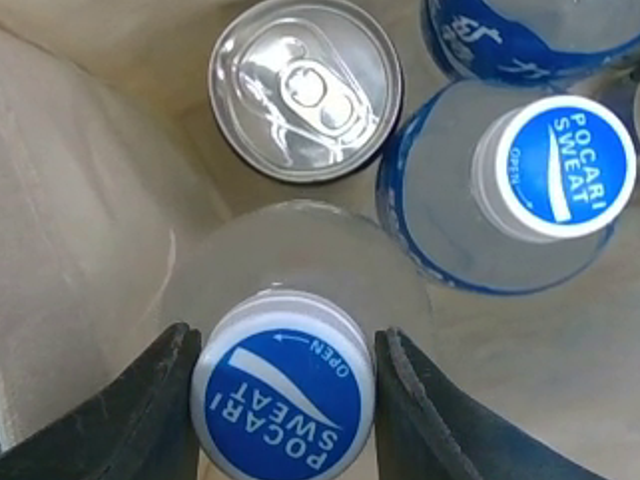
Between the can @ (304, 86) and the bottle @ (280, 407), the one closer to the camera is the bottle.
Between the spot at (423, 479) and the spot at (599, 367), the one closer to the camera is the spot at (423, 479).
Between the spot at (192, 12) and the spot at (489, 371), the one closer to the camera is the spot at (192, 12).
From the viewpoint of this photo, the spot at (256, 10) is 218mm away.
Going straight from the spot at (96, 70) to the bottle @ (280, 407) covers 124mm.
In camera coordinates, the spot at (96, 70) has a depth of 206mm.
